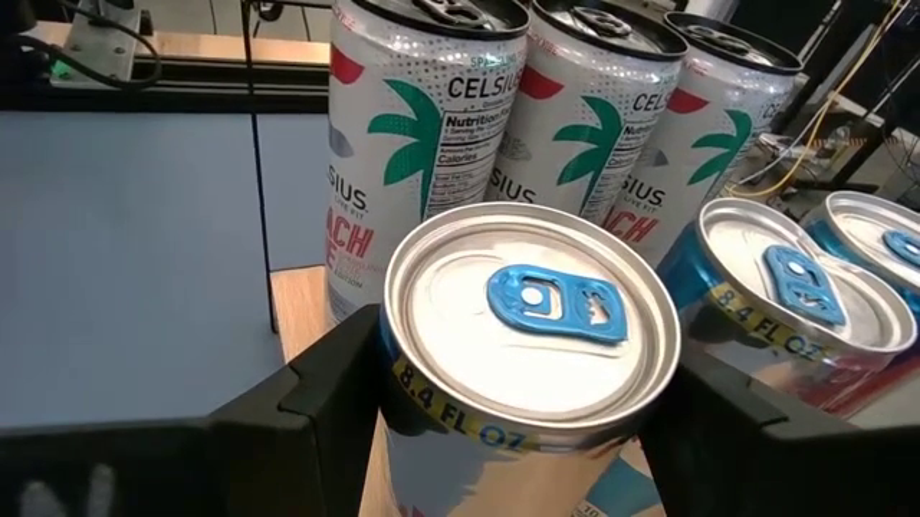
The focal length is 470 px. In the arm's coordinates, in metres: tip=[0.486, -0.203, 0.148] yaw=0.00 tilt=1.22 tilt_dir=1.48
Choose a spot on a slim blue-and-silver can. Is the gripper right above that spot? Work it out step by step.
Slim blue-and-silver can: at (526, 352)
Where the gripper would land: (510, 340)
Gap right in the image ≈ -0.006 m (measured parallel to the ground, though from here the point appears right of the landing spot)
Gap up in the image ≈ -0.022 m
Image right, in the arm's axes = (cos(yaw), sin(yaw)) = (cos(0.00), sin(0.00)) = (1.000, 0.000)
Image up, in the arm's axes = (-sin(yaw), cos(yaw)) = (0.000, 1.000)
Move = gap right × image right + gap up × image up = -0.006 × (1.000, 0.000) + (-0.022) × (0.000, 1.000) = (-0.006, -0.022) m
New position = tip + move = (0.486, -0.203) + (-0.006, -0.022) = (0.480, -0.225) m
Distance to move = √((-0.006)² + (-0.022)²) = 0.023 m
Lined up (within 0.02 m)? 0.023 ≥ 0.02, so no
